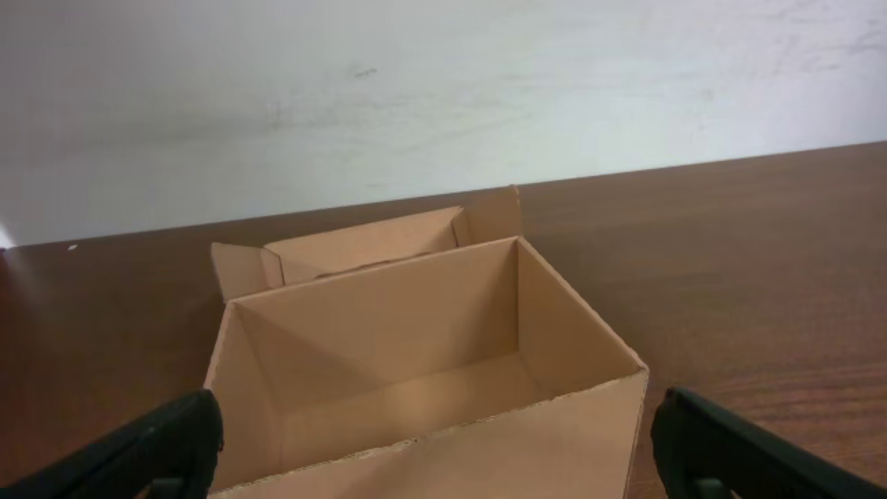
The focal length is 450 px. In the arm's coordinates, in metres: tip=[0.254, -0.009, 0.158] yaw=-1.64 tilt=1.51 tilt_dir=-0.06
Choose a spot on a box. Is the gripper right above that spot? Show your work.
Box: pixel (423, 376)
Going straight down, the gripper lands: below the image
Offset right in the image ≈ -0.031 m
Offset up in the image ≈ 0.178 m
Image right, in the arm's axes = (cos(yaw), sin(yaw)) = (cos(-1.64), sin(-1.64)) = (-0.069, -0.998)
Image up, in the arm's axes = (-sin(yaw), cos(yaw)) = (0.998, -0.069)
Move = offset right · image right + offset up · image up = -0.031 · (-0.069, -0.998) + 0.178 · (0.998, -0.069) = (0.180, 0.019) m
Goal = tip + move = (0.254, -0.009) + (0.180, 0.019) = (0.434, 0.010) m
Distance to move = √(0.180² + 0.019²) = 0.181 m
Lined up (within 0.02 m)? 0.181 ≥ 0.02, so no
